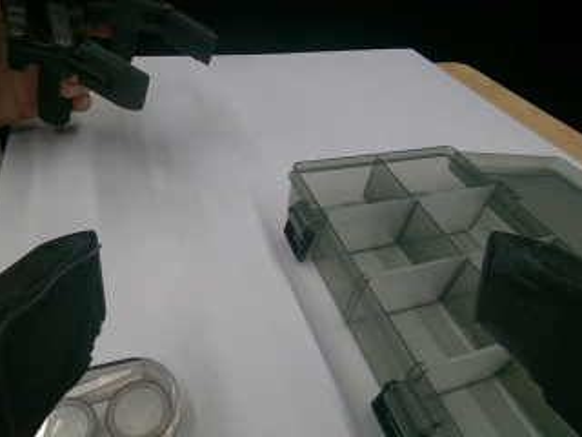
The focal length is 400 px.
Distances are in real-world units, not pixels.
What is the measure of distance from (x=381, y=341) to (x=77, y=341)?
0.485 feet

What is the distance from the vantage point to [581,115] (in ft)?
3.908

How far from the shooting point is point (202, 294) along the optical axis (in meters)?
0.226

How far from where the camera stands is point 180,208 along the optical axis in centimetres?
27.5

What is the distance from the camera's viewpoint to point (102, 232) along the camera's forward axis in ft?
0.810

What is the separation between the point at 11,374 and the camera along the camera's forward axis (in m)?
0.054

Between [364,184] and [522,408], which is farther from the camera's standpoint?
[364,184]

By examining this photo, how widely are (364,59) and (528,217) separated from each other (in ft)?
1.131

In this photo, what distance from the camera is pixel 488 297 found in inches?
3.52

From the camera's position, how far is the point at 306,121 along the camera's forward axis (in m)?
0.389

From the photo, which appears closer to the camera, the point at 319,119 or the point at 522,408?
the point at 522,408

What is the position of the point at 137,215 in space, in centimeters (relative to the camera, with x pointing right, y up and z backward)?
(-10.5, 0.2, -26.2)

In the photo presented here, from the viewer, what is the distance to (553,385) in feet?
0.249

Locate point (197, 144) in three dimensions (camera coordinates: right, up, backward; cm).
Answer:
(-8.0, 6.3, -33.3)

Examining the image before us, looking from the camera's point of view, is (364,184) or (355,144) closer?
(364,184)

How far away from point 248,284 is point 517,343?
0.554 ft

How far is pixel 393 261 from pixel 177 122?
223 millimetres
